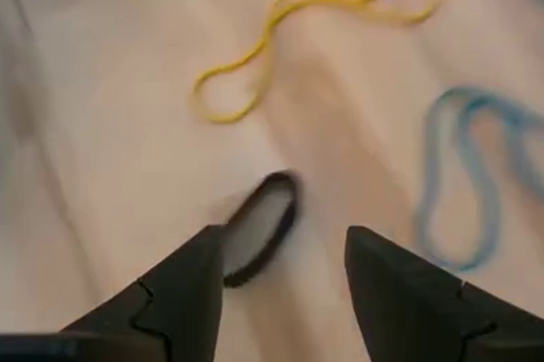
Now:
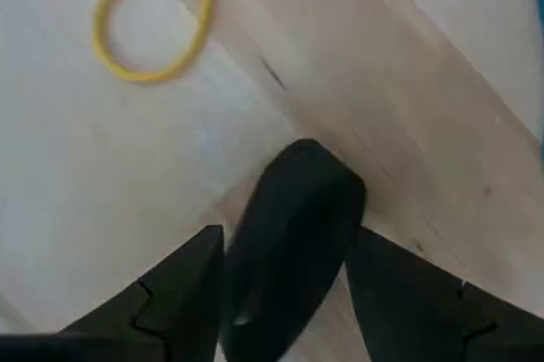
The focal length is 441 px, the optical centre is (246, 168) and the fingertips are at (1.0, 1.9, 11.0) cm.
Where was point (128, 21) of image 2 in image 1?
[214, 88]
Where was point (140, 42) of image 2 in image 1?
[216, 101]
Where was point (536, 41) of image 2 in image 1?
[423, 163]
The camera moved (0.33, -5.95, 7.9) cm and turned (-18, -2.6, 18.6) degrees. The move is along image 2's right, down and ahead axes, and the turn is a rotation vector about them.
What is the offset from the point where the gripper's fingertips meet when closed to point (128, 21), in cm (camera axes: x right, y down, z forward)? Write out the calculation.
Match in image 1: (214, 88)
Lens distortion: small
Without the rotation = (214, 88) rotated by (18, 2.6, -18.6) degrees = (181, -52)
Disparity in y = -52 - 21 = -73 px
Pixels from centre = -52 - 168 = -220 px
Depth = (focal length × move down - pixels from centre × move ahead) / disparity = (441 × (-5.95) - (-220) × 7.9) / (-73) = (-2623.95 - (-1738)) / (-73) = -885.95 / (-73) = 12.1 cm
Right of the camera = (x - centre x) × depth / focal length = (128 - 246) × 12.1 / 441 = -3.2 cm
Down from the camera = (y - centre y) × depth / focal length = (21 - 168) × 12.1 / 441 = -4.0 cm
From the fingertips = (right, down, depth) - fingertips = (-3.2, -4.0, 12.1) - (1.0, 1.9, 11.0) = (-4.2, -5.9, 1.1) cm
Would closing now pinch that exact spot? no
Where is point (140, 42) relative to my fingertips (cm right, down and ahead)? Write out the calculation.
Match in image 1: (216, 101)
Lens distortion: small
Without the rotation = (216, 101) rotated by (18, 2.6, -18.6) degrees = (188, -38)
Disparity in y = -38 - 42 = -80 px
Pixels from centre = -38 - 168 = -206 px
Depth = (focal length × move down - pixels from centre × move ahead) / disparity = (441 × (-5.95) - (-206) × 7.9) / (-80) = (-2623.95 - (-1627.4)) / (-80) = -996.55 / (-80) = 12.5 cm
Right of the camera = (x - centre x) × depth / focal length = (140 - 246) × 12.5 / 441 = -3.0 cm
Down from the camera = (y - centre y) × depth / focal length = (42 - 168) × 12.5 / 441 = -3.6 cm
From the fingertips = (right, down, depth) - fingertips = (-3.0, -3.6, 12.5) - (1.0, 1.9, 11.0) = (-4.0, -5.5, 1.5) cm
Would closing now pinch that exact spot? no
